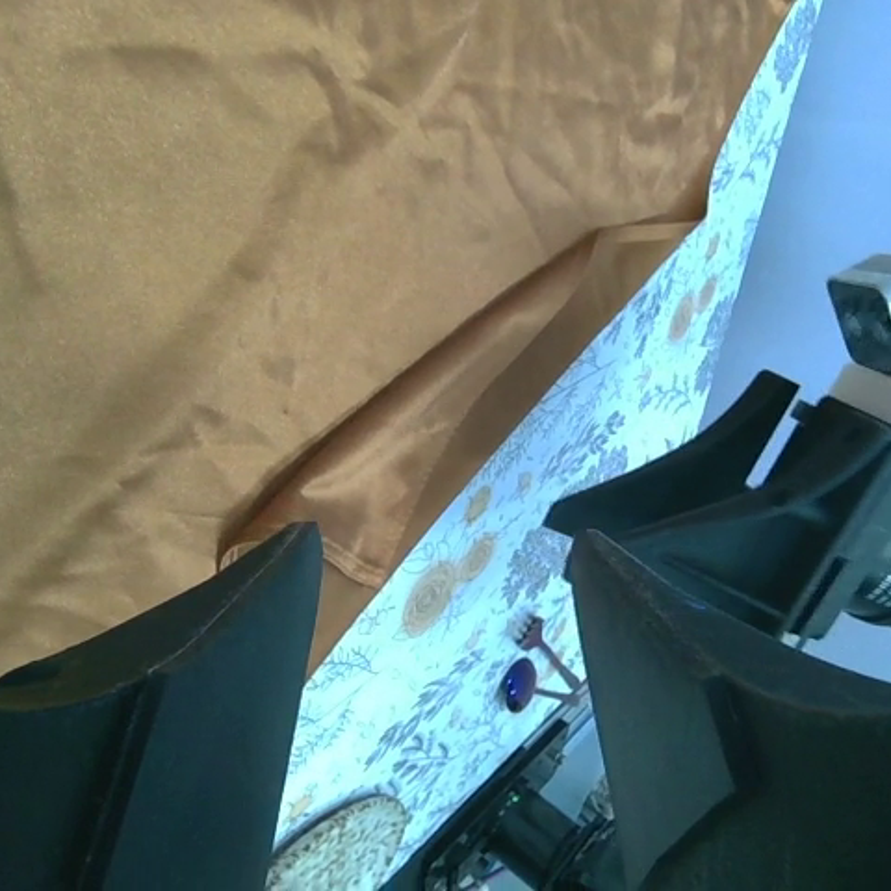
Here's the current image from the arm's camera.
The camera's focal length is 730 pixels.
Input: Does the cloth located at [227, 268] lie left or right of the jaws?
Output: left
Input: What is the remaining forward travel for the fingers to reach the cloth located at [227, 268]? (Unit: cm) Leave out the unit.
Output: 9.4
